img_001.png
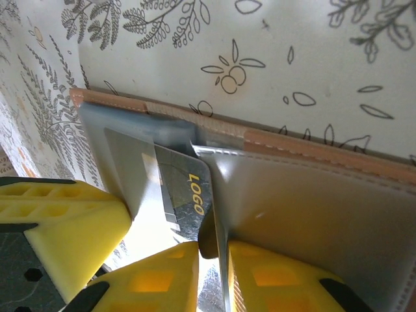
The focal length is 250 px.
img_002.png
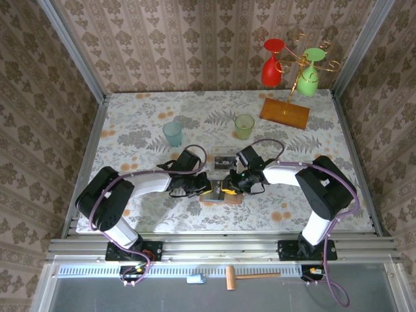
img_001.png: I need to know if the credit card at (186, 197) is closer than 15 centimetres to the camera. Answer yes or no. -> Yes
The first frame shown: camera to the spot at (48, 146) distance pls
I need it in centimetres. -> The spot at (48, 146) sits about 23.3 centimetres away.
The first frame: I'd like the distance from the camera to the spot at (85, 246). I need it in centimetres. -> That's 10.5 centimetres.
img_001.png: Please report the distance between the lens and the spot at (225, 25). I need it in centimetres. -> Its depth is about 6.0 centimetres.
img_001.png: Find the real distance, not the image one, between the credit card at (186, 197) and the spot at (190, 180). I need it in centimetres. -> I'd say 1.0 centimetres.
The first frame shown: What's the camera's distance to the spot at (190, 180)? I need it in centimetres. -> About 8.5 centimetres.
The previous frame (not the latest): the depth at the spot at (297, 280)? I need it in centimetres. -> 6.4 centimetres from the camera.
